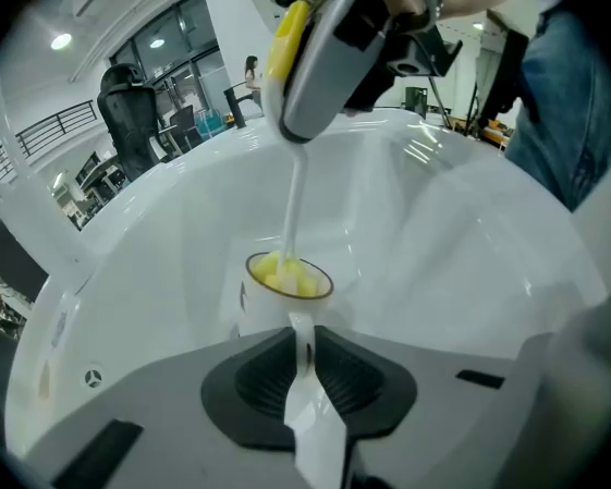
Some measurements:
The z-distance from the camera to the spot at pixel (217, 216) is twenty-six centimetres.
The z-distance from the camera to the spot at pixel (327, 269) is twenty-three centimetres.
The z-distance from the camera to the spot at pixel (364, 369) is six centimetres.
